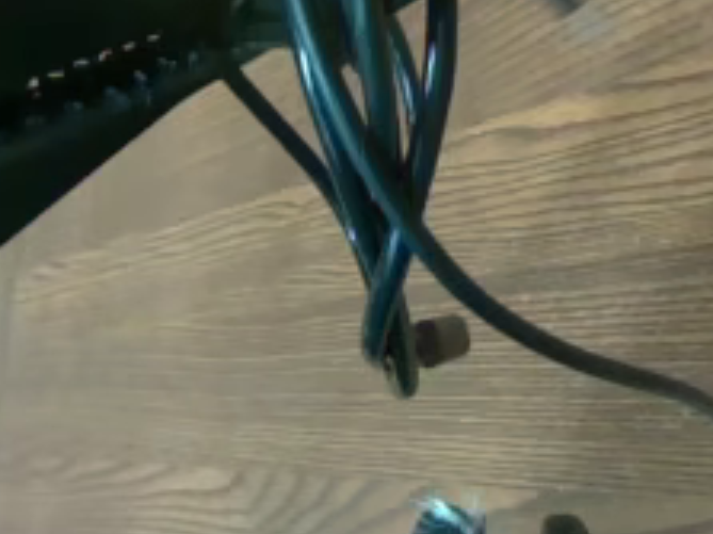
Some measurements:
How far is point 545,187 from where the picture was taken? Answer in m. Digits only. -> 0.439
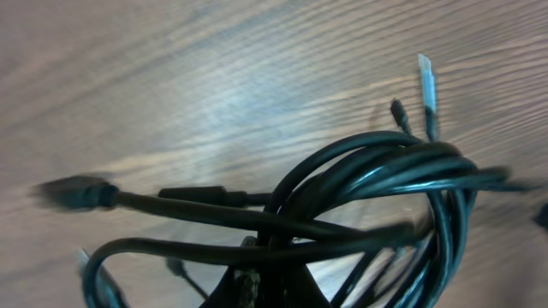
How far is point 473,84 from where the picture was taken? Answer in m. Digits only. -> 0.308
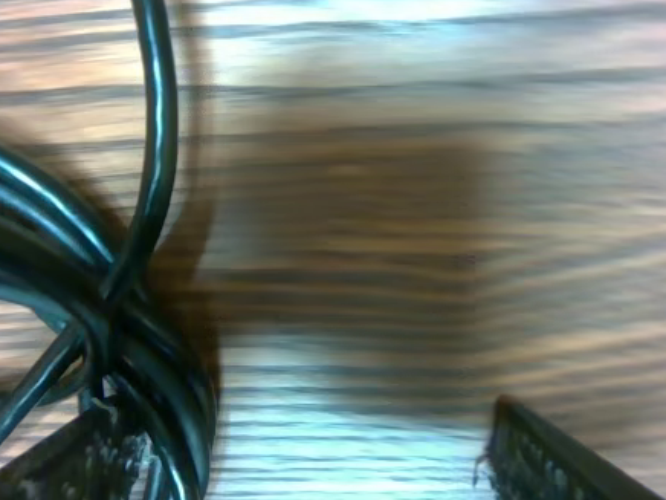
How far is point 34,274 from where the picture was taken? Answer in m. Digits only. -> 0.084
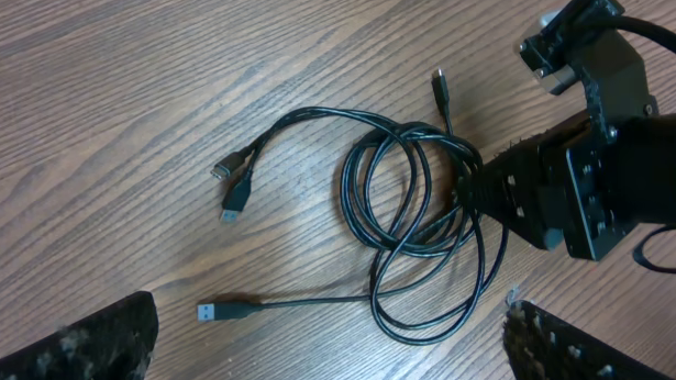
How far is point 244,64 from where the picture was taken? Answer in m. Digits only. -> 0.296
